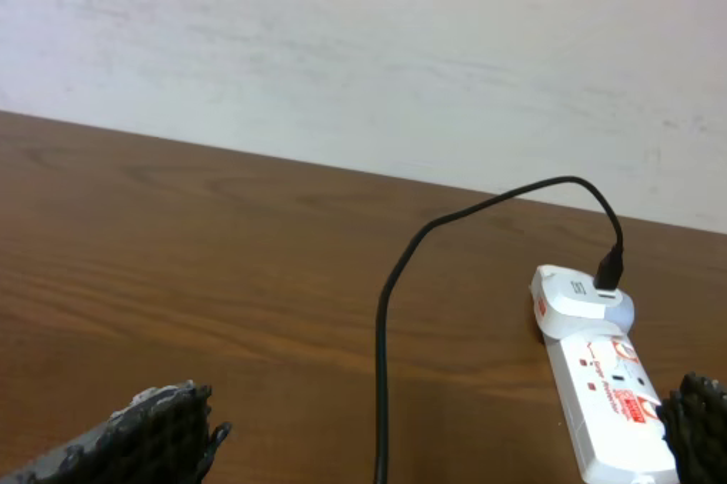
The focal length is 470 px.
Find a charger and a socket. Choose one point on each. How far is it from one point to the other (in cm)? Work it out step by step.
Charger: pixel (383, 359), depth ≈ 32.7 cm
Socket: pixel (612, 407), depth ≈ 29.3 cm
Offset in the image plane ≈ 15.0 cm
Depth offset = 32.7 − 29.3 = 3.4 cm
Total distance = √(offset in the image plane² + depth offset²) = √(15.0² + 3.4²) = 15.4 cm
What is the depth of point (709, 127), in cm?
57.3
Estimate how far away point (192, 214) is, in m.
0.460
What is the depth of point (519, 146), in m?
0.594
